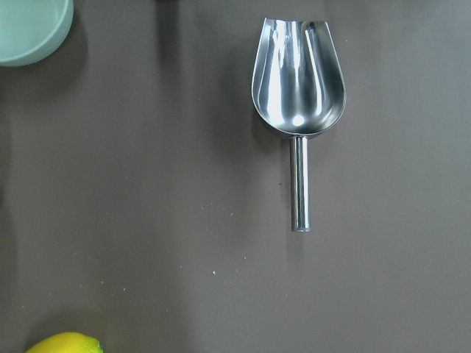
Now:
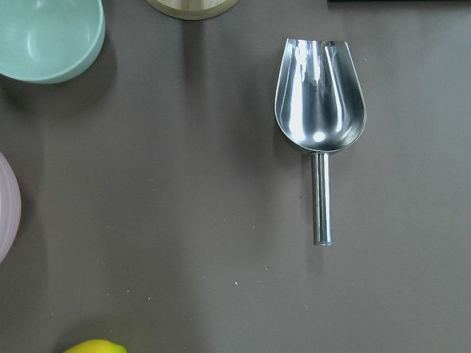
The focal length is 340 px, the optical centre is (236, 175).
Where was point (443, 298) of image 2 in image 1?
[425, 285]
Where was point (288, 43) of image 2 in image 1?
[266, 23]
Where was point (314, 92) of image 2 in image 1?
[293, 75]
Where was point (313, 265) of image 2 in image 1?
[293, 253]
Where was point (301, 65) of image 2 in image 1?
[279, 47]
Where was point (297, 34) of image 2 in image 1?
[276, 15]
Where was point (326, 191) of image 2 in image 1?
[304, 176]
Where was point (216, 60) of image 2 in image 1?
[192, 42]
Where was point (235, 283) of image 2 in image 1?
[213, 272]
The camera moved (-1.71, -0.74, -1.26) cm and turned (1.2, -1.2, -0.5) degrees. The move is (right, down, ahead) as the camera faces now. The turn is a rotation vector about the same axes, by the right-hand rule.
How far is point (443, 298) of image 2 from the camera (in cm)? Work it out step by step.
Same point in image 1: (425, 285)
Lens distortion: small
Corrected for the turn = (425, 285) rotated by (-1.2, 1.2, 0.5) degrees = (435, 296)
Disparity in x = 435 - 443 = -8 px, too small to triangulate
Estimated depth: about 38.7 cm
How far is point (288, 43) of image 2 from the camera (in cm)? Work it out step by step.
Same point in image 1: (266, 23)
Lens distortion: small
Corrected for the turn = (266, 23) rotated by (-1.2, 1.2, 0.5) degrees = (274, 31)
Disparity in x = 274 - 288 = -14 px
Pixels from centre = 274 - 236 = 38 px
Depth = (focal length * move right - pixels from centre * move ahead) / disparity = (340 * (-1.71) - 38 * (-1.26)) / (-14) = (-581.4 - (-47.88)) / (-14) = -533.52 / (-14) = 38.1 cm
